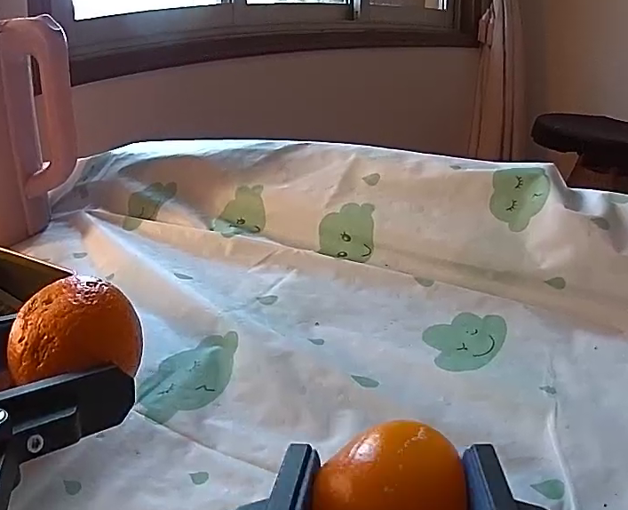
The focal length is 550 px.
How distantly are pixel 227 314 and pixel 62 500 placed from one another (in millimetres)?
150

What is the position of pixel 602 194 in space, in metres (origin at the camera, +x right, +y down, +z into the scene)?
(0.206, -0.049, 0.354)

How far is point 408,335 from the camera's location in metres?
0.297

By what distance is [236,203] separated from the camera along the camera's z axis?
43.6cm

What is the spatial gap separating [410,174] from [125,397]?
0.297 m

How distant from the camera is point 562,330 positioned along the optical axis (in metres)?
0.292

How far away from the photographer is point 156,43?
50.67 inches

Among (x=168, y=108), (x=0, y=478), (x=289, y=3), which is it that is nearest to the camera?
(x=0, y=478)

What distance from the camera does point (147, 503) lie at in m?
0.194

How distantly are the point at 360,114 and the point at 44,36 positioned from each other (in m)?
1.509

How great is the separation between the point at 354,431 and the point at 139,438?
9.7 cm

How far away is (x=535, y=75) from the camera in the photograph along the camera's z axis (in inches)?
91.65

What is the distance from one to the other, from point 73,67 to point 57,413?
1230 millimetres

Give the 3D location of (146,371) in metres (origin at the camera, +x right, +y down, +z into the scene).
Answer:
(-0.090, 0.059, 0.274)

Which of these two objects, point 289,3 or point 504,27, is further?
point 504,27

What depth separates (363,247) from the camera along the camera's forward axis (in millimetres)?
383

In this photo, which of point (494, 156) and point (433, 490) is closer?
point (433, 490)

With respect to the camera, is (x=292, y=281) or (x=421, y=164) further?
(x=421, y=164)

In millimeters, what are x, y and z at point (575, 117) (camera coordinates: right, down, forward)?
(1044, -589, 2004)

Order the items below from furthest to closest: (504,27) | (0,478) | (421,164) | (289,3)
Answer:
(504,27) → (289,3) → (421,164) → (0,478)

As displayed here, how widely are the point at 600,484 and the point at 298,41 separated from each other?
1585 millimetres

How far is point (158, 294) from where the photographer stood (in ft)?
1.129

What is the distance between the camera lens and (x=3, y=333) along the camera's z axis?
163mm
